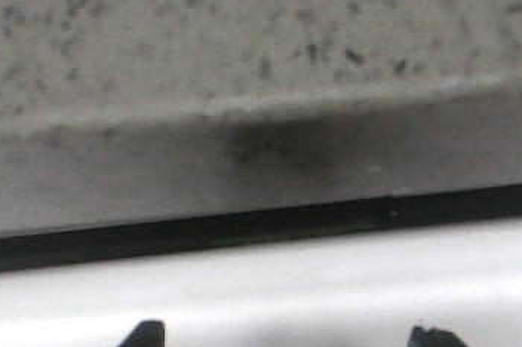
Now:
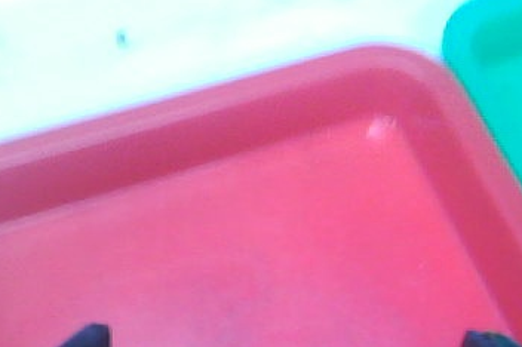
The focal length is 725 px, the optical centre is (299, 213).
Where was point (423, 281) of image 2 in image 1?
out of view
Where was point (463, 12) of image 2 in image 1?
out of view
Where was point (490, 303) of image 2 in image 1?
out of view
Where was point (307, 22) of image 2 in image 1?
out of view
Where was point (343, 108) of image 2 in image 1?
out of view
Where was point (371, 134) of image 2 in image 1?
out of view
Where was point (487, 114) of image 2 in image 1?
out of view
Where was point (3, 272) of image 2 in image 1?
out of view
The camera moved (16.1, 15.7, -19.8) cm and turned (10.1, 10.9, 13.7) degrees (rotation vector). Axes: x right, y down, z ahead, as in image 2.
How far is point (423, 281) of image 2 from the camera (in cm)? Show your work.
Same point in image 1: out of view, so can't triangulate
Depth by eye ≈ 31.9 cm
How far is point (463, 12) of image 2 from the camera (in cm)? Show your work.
Same point in image 1: out of view, so can't triangulate
Depth by eye ≈ 36.1 cm
